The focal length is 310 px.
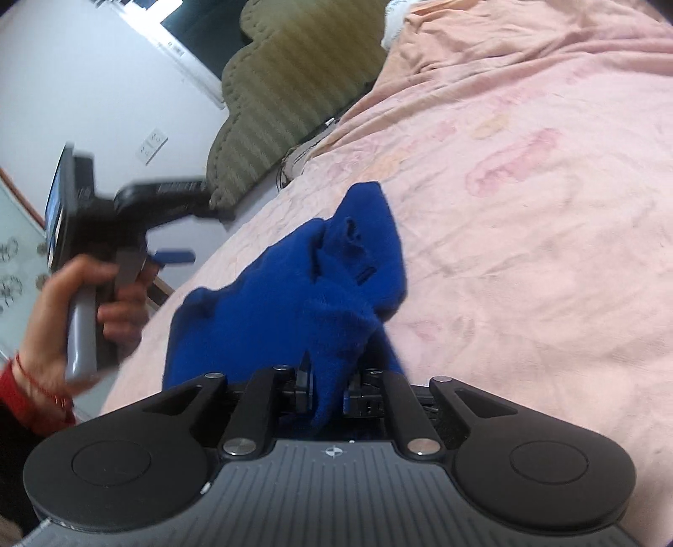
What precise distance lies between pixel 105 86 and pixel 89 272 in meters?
1.66

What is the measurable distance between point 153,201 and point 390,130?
1.101 feet

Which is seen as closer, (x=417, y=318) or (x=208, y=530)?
(x=208, y=530)

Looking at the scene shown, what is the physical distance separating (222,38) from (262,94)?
445mm

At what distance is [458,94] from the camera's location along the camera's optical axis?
0.31m

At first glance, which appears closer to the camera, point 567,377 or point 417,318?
point 567,377

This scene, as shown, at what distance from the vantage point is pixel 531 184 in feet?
0.51

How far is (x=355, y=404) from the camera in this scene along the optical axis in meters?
0.10

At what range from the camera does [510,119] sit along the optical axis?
210 mm

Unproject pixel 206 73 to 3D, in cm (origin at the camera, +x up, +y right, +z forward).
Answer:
(103.0, -62.6, 120.3)

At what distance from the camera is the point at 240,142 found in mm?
1324

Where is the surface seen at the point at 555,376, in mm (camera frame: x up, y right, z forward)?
(-34, 79, 87)

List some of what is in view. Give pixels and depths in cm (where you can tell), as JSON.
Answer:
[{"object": "blue knitted garment", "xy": [274, 303]}, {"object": "pink floral bedspread", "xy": [526, 253], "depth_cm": 13.5}]

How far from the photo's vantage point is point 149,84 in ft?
3.71

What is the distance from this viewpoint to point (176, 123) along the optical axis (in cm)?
124.7

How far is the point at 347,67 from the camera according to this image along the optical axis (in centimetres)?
126.8

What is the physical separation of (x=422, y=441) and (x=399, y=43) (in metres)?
0.76
